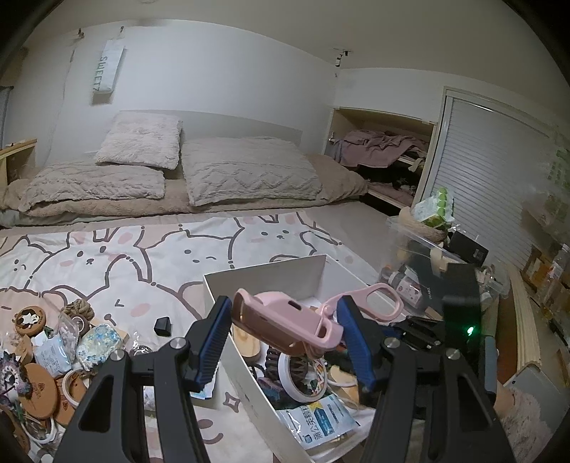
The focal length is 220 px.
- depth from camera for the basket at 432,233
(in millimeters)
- Around 435 mm.
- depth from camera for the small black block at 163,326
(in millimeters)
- Around 319 mm.
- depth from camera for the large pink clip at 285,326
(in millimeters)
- Around 87 mm.
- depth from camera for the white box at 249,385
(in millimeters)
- Around 199 mm.
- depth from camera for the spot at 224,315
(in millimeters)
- Around 96 mm.
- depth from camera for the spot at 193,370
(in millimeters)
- Around 65 mm.
